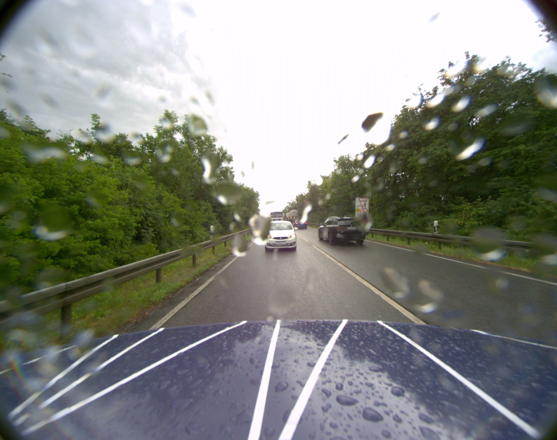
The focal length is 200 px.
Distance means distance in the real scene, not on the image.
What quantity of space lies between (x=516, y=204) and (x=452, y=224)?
2.30 m

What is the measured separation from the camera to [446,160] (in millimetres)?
10904

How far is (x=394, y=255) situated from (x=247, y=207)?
41.2 meters

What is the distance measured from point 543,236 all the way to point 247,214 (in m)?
34.9

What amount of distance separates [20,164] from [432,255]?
1270 cm

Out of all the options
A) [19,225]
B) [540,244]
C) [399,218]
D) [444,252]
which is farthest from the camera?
[399,218]

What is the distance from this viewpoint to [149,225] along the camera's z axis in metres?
9.13

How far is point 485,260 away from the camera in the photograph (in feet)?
22.6

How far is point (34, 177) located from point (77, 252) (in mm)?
2203

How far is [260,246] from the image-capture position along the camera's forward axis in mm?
12226

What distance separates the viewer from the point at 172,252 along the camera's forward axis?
9952mm

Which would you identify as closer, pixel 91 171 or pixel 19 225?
pixel 19 225

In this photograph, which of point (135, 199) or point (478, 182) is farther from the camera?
point (478, 182)

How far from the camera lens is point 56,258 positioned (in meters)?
3.70

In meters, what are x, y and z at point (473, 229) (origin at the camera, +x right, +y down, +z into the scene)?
(9.67, 0.37, 9.78)

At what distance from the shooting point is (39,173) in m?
4.56

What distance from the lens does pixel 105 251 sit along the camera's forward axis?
532 centimetres

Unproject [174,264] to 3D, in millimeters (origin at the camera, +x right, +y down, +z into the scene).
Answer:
(-2770, 1107, 5136)

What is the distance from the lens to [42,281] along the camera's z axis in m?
3.53

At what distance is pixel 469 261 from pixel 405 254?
1.96 metres

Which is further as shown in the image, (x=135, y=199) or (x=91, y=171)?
(x=135, y=199)

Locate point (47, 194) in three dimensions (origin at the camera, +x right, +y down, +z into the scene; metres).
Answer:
(-5.32, -0.64, 4.48)

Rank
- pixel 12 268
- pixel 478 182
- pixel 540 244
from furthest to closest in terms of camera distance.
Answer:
pixel 478 182 → pixel 540 244 → pixel 12 268
